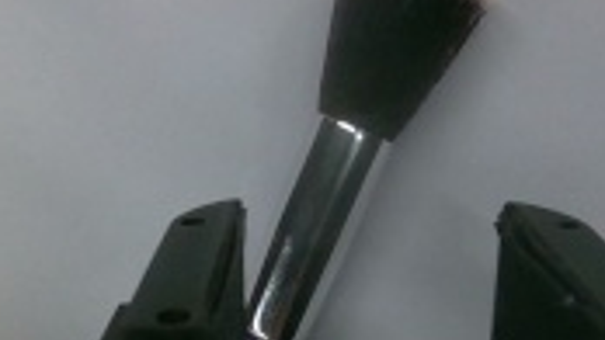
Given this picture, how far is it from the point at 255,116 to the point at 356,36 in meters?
0.026

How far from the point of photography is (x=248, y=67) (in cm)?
13.5

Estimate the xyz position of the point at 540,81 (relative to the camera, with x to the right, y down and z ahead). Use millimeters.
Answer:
(40, -15, 126)

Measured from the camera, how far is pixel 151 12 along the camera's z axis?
5.46 inches

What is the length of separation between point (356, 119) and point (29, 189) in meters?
0.065

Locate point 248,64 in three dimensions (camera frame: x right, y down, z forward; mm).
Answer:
(-10, -19, 135)

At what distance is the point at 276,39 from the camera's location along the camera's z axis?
134 millimetres

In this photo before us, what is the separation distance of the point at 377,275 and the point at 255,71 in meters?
0.042

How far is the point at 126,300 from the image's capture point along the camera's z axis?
138mm

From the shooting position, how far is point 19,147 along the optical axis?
14.2cm

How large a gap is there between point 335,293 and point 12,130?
68 millimetres

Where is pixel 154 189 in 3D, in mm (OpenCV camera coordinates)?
(-27, 4, 138)

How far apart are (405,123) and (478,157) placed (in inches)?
0.59

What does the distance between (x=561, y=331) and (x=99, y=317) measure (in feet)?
0.299

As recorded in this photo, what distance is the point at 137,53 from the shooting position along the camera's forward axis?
0.139 metres

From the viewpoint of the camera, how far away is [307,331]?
126 millimetres

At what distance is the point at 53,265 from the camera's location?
0.141 metres

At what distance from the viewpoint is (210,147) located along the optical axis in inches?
5.35
